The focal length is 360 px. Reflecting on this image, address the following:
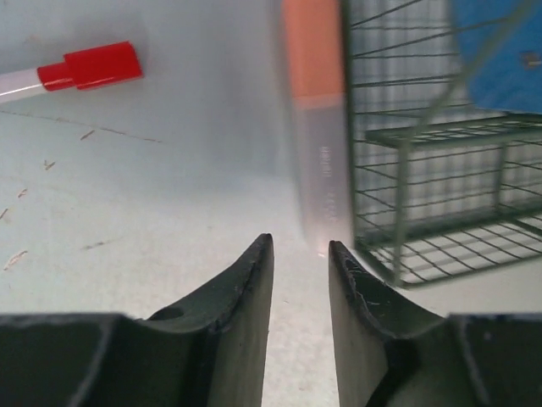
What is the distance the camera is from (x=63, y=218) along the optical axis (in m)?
0.160

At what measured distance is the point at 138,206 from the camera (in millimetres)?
165

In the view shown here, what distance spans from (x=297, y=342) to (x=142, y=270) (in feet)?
0.302

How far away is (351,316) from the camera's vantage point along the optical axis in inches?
2.99

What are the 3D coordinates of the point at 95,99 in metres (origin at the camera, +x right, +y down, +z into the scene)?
(-0.070, -0.041, 0.151)

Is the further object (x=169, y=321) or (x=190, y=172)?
(x=190, y=172)

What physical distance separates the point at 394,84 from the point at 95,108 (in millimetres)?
133

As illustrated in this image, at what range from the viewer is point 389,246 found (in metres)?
0.196

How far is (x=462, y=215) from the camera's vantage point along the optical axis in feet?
0.663

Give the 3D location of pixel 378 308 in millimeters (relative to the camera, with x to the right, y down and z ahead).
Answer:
(23, 23, 77)

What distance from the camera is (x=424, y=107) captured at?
0.587ft

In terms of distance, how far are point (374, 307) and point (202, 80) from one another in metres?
0.120

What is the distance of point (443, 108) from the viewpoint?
181mm

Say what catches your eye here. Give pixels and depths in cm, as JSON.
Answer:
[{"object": "orange-capped marker", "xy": [315, 102], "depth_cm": 16.0}, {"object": "red-capped pen", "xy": [90, 67], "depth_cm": 13.8}]

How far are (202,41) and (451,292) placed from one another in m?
0.197

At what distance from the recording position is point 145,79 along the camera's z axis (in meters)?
0.153

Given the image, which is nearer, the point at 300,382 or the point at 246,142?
the point at 246,142

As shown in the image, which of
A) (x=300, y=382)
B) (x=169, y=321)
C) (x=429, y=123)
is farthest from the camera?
(x=300, y=382)
